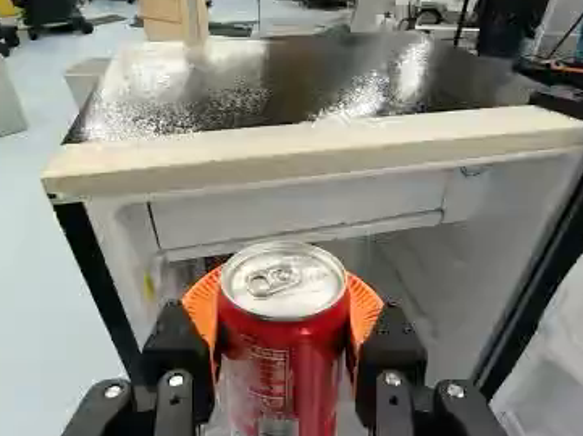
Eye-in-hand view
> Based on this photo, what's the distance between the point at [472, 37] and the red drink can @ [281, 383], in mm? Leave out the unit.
2473
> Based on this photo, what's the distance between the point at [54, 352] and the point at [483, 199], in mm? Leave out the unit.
1126
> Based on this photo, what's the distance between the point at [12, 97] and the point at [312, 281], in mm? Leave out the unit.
2510
